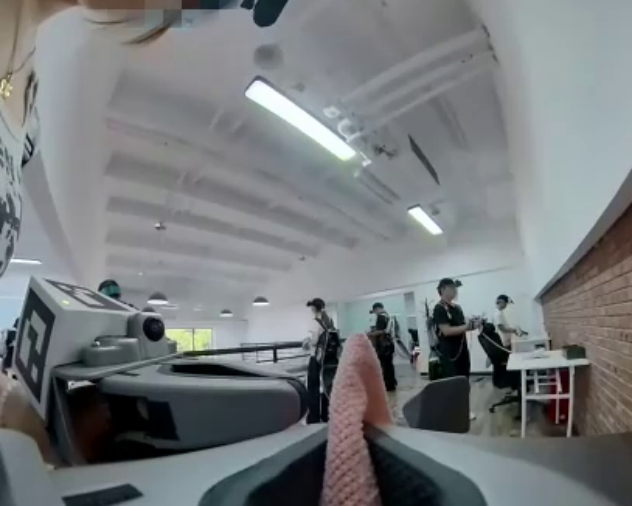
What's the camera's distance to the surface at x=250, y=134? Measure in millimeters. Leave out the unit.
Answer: 2718
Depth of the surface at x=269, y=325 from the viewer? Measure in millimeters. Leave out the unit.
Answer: 5143
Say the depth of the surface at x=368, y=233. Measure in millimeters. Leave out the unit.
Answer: 5439
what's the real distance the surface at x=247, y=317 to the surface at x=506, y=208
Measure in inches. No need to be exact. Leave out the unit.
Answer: 235
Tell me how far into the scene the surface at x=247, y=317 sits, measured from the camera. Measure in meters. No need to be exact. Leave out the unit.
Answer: 5.28
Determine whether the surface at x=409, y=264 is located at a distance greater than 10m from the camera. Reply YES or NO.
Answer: NO
